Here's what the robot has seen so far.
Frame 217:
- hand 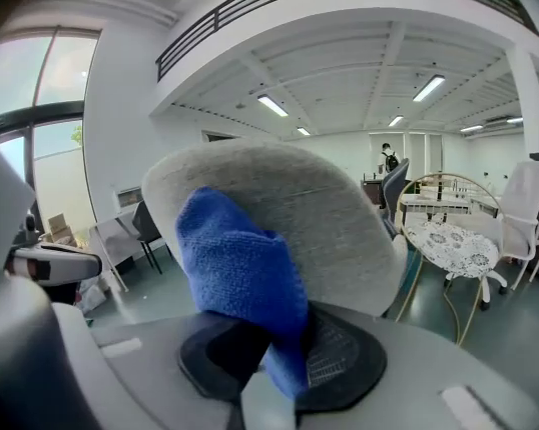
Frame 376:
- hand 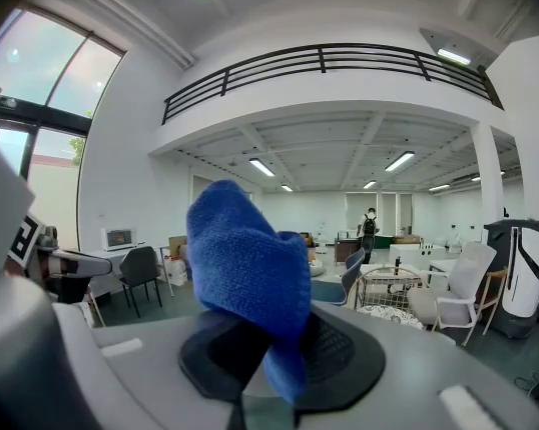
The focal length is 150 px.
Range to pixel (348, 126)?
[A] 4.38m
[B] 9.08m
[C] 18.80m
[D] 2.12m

D

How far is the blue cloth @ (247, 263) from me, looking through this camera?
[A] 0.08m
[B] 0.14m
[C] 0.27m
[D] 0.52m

A

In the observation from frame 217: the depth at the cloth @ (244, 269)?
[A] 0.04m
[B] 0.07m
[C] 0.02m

B

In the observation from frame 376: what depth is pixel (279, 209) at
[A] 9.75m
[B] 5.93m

B

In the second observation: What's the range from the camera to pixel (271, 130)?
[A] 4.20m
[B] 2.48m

B

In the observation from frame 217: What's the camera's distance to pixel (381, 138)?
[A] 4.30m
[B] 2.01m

A

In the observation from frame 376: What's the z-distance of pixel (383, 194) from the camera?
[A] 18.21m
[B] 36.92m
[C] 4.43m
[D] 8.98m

C

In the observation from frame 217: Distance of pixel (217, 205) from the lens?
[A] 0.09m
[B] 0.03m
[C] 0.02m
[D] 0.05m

A

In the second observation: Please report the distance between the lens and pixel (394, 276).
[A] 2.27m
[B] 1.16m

B

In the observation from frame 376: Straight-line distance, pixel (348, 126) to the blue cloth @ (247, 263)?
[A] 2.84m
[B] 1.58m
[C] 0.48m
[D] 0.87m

A

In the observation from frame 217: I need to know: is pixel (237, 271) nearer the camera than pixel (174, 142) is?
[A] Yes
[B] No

A

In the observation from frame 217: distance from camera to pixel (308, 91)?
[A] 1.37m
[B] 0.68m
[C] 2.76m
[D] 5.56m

C

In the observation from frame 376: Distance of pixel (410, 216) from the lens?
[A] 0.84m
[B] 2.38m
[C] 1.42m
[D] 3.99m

D

